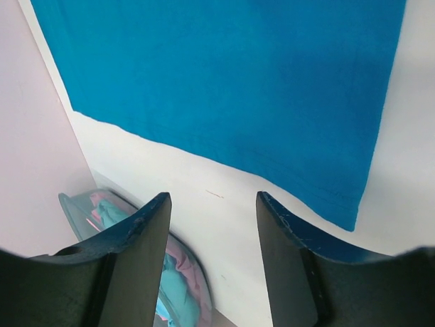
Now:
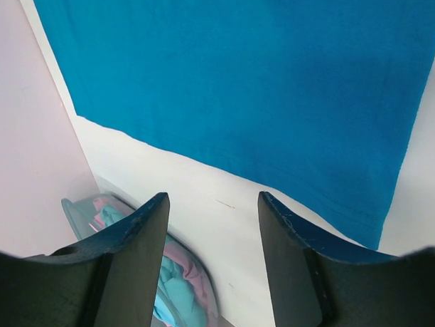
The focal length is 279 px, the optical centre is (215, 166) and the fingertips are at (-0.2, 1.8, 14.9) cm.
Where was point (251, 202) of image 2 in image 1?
[239, 191]
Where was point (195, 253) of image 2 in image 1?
[188, 245]
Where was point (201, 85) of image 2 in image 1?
[189, 76]
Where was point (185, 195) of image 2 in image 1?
[176, 186]
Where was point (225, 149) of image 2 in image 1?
[211, 138]
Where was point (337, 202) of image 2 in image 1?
[315, 186]
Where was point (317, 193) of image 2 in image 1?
[297, 177]
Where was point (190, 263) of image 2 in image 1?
[183, 255]
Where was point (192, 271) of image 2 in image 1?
[185, 262]
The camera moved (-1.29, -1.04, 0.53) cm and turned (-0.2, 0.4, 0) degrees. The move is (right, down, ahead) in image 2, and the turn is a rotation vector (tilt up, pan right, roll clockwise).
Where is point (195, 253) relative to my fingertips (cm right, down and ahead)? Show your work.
Match in image 1: (188, 245)
Lens distortion: small
With the camera's turn undone = (188, 245) rotated by (0.2, -0.4, 0) degrees = (186, 244)
Disparity in x = 186 − 195 = -9 px, too small to triangulate
Estimated depth ≈ 38.5 cm
Right of the camera = (x − centre x) × depth ÷ focal length = (195 − 215) × 38.5 ÷ 279 = -2.8 cm
Down from the camera = (y − centre y) × depth ÷ focal length = (253 − 166) × 38.5 ÷ 279 = 12.0 cm
From the fingertips = (right, down, depth) − fingertips = (-2.8, 12.0, 38.5) − (-0.2, 1.8, 14.9) = (-2.6, 10.2, 23.6) cm
Is that point where the fingertips would close? no
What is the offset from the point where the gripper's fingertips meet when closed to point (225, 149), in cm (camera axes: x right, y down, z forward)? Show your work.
Match in image 1: (211, 138)
Lens distortion: small
With the camera's turn undone = (211, 138) rotated by (0.2, -0.4, 0) degrees = (209, 137)
Disparity in x = 209 − 225 = -16 px
Pixels from centre = 209 − 215 = -6 px
Depth = (focal length × move right − pixels from centre × move ahead) ÷ disparity = (279 × (-1.29) − (-6) × 0.53) ÷ (-16) = (-359.91 − (-3.18)) ÷ (-16) = -356.73 ÷ (-16) = 22.3 cm
Right of the camera = (x − centre x) × depth ÷ focal length = (225 − 215) × 22.3 ÷ 279 = 0.8 cm
Down from the camera = (y − centre y) × depth ÷ focal length = (149 − 166) × 22.3 ÷ 279 = -1.4 cm
From the fingertips = (right, down, depth) − fingertips = (0.8, -1.4, 22.3) − (-0.2, 1.8, 14.9) = (1.0, -3.2, 7.4) cm
Is that point where the fingertips would close? no
